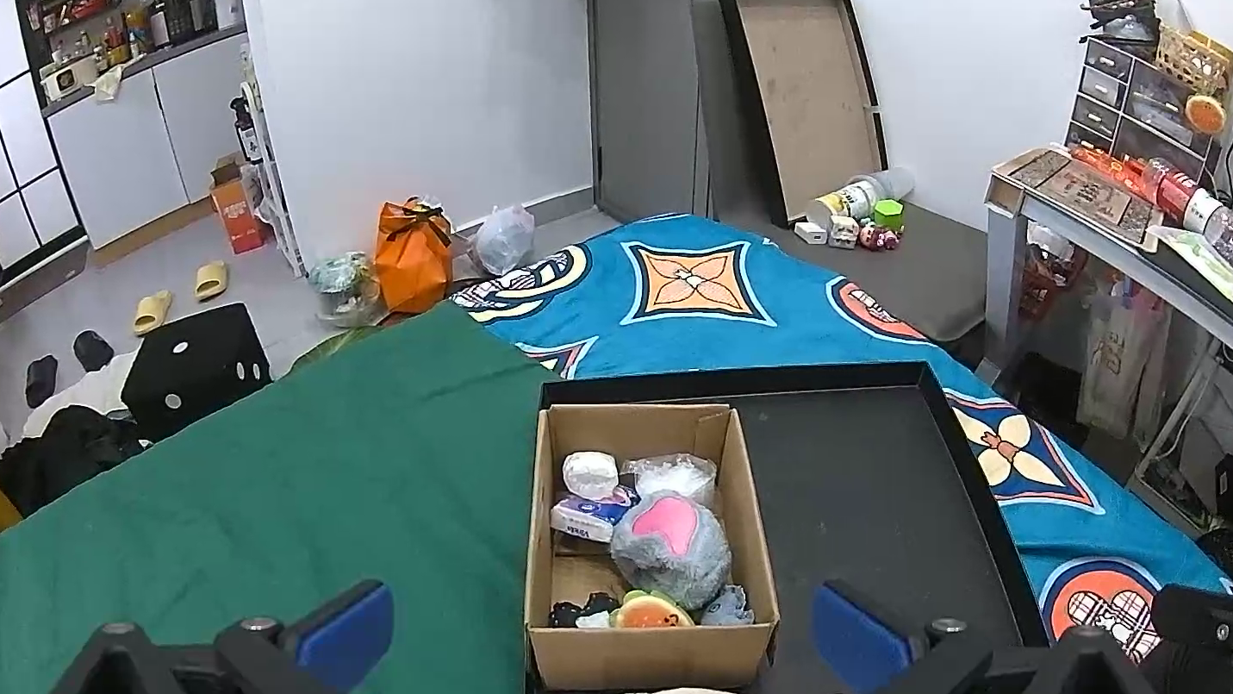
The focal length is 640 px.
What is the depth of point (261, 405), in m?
0.621
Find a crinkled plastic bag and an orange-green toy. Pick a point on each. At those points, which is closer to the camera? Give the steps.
Crinkled plastic bag: at (671, 472), depth ≈ 44.2 cm
Orange-green toy: at (654, 610), depth ≈ 38.3 cm
Compare the depths: 38.3 < 44.2
Closer to the camera: orange-green toy
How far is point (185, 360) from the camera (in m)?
1.027
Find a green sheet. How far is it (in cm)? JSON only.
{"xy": [286, 488], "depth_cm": 54.3}
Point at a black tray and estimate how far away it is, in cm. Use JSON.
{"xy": [872, 497], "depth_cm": 50.2}
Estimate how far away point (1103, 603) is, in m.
0.408
